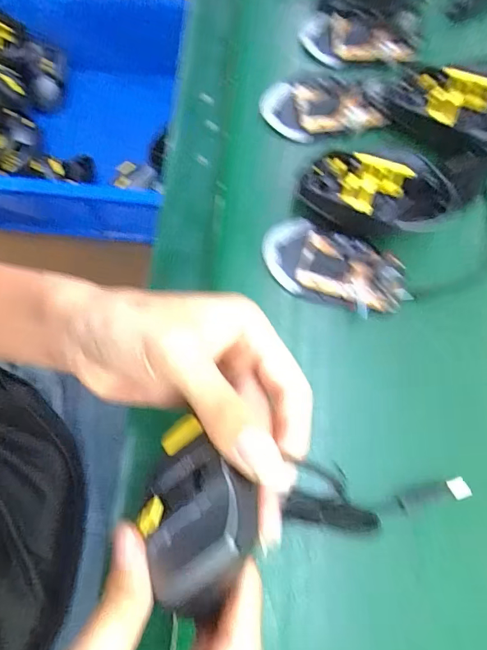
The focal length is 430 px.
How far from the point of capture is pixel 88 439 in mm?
391

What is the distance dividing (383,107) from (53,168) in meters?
0.53

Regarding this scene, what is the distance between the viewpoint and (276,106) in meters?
0.39

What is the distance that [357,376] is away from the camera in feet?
1.17

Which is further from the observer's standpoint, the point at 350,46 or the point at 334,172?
the point at 350,46

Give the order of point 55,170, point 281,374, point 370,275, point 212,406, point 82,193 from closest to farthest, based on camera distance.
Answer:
point 212,406, point 281,374, point 370,275, point 82,193, point 55,170

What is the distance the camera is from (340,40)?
40.9 cm

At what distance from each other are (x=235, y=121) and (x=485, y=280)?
0.26 metres

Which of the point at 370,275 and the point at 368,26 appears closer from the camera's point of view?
the point at 370,275

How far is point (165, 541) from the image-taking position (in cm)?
18.2

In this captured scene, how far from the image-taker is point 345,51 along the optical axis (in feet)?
1.33

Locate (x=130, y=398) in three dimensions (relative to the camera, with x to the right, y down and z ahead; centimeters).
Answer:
(-6.1, 3.9, 23.0)

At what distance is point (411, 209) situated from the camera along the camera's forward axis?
0.34 meters

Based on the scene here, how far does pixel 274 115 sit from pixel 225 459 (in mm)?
331

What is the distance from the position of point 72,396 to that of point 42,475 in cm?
7.9

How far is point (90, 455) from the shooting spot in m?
0.39

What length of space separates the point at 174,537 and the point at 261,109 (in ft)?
1.18

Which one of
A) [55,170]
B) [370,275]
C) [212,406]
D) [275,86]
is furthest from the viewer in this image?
[55,170]

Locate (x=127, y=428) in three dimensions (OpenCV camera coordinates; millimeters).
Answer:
(-109, 98, 404)

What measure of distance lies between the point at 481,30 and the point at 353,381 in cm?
37.6

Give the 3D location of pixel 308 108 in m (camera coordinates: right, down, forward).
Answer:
(0.059, -0.196, 0.387)

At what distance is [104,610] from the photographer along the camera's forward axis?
0.582ft

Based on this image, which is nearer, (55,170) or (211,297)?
(211,297)
